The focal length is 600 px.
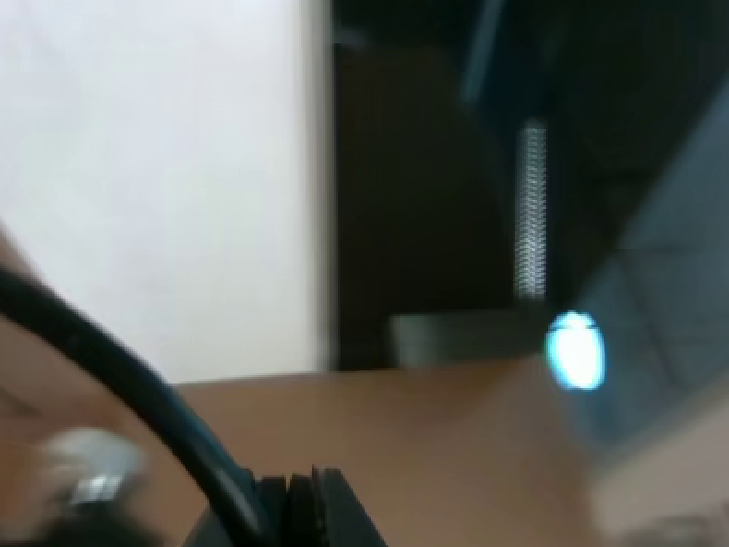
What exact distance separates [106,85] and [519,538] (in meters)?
0.864

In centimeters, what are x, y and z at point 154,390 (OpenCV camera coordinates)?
(-2.8, 1.5, 7.6)

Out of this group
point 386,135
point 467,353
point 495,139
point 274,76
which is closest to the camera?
point 274,76

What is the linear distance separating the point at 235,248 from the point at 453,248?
32.2 cm

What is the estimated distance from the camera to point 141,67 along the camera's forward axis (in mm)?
511

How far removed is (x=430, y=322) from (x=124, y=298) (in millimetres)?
526

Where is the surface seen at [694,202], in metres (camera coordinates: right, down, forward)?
(0.793, -0.171, 1.564)

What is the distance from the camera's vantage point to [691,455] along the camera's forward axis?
1.989 m

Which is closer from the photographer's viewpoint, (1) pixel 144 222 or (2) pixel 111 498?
(2) pixel 111 498

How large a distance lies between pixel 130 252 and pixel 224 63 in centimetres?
31.1

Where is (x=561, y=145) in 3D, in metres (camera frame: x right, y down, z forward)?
(0.244, -0.161, 0.793)

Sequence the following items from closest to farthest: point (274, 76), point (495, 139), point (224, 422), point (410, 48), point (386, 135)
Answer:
point (274, 76), point (410, 48), point (386, 135), point (495, 139), point (224, 422)

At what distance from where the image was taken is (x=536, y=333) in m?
1.118

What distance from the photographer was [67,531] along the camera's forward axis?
19.6 centimetres

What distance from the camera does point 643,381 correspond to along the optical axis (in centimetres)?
207.7

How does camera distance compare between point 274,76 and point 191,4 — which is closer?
point 191,4

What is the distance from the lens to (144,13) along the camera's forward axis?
468 mm

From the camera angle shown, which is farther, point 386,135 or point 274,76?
point 386,135

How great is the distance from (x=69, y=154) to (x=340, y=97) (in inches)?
11.09

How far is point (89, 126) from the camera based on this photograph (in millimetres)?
552

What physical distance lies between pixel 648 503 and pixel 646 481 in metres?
0.145

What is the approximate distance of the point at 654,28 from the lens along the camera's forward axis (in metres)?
0.703

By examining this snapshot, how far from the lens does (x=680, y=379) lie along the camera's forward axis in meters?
1.883
